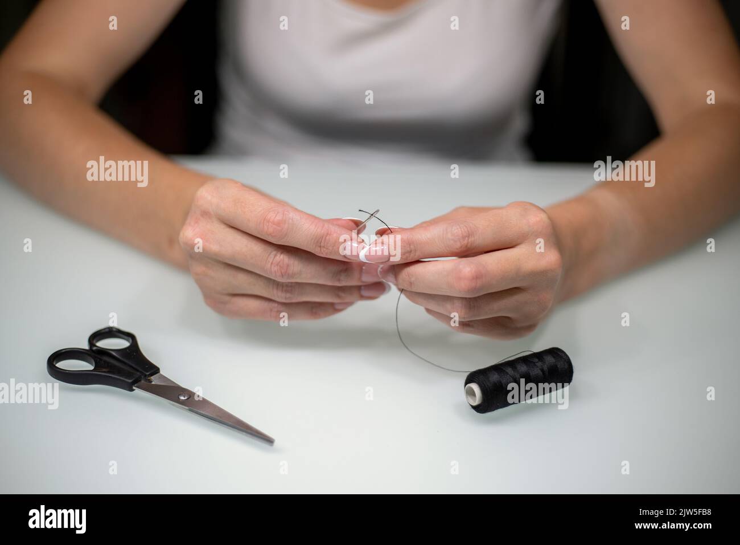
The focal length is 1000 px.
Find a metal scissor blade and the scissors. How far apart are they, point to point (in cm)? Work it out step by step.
Metal scissor blade: pixel (197, 406), depth ≈ 48.4 cm
Scissors: pixel (138, 378), depth ≈ 49.6 cm
Difference in the image plane ≈ 3.4 cm
Depth difference = 49.6 - 48.4 = 1.2 cm
Distance = √(difference in the image plane² + depth difference²) = √(3.4² + 1.2²) = 3.6 cm
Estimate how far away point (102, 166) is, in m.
0.599
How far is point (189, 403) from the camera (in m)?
0.484
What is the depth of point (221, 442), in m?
0.476
